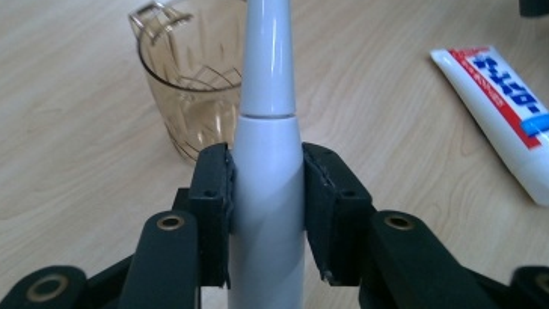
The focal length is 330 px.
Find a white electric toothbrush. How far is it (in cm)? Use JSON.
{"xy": [267, 223], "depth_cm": 8.8}
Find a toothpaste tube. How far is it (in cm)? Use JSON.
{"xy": [512, 115], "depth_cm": 24.1}
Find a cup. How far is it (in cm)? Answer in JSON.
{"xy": [187, 29], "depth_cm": 21.6}
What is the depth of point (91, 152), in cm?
26.0
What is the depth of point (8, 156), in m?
0.26
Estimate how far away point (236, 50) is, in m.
0.24
